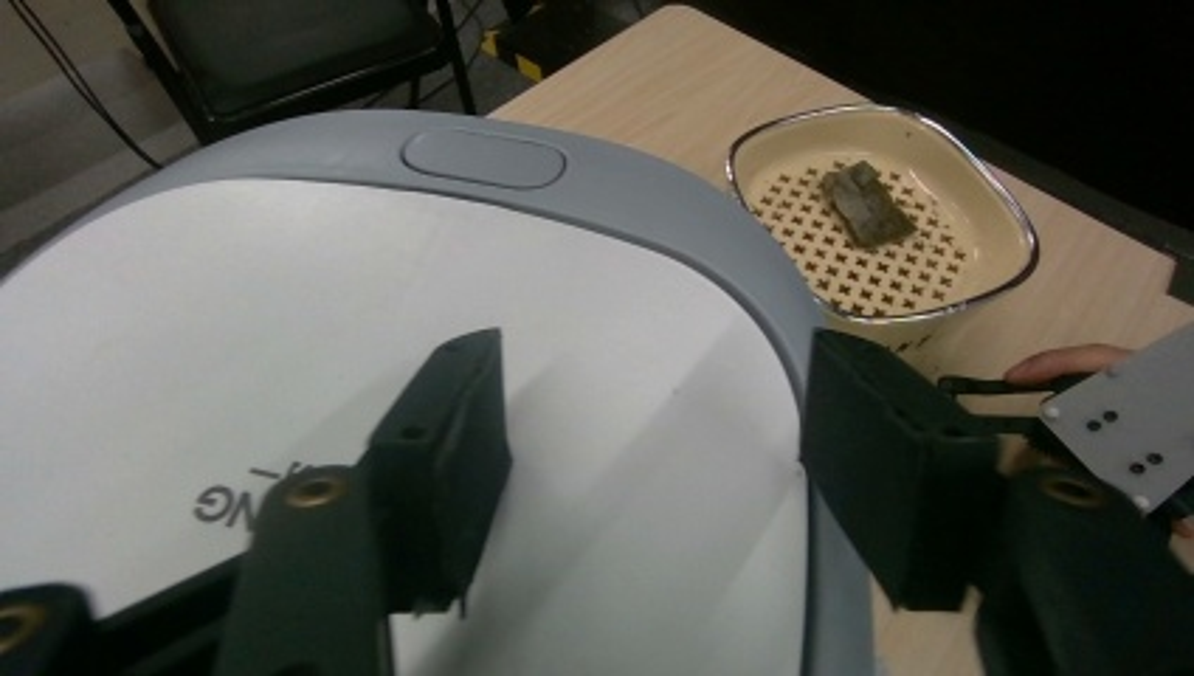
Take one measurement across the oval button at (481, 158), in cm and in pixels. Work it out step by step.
True span ≈ 4.0 cm
Edge pixels: (408, 146), (560, 171)
Apparent span = √((560 − 408)² + (171 − 146)²) = 154 px
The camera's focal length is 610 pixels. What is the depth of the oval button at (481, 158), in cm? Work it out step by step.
Depth = focal length × true span / apparent span = 610 × 4.0 / 154 = 15.8 cm
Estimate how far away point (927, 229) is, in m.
0.342
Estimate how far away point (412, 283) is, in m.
0.122
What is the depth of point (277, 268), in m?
0.115
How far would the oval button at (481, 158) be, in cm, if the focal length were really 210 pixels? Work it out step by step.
Depth = focal length × true span / apparent span = 210 × 4.0 / 154 = 5.5 cm
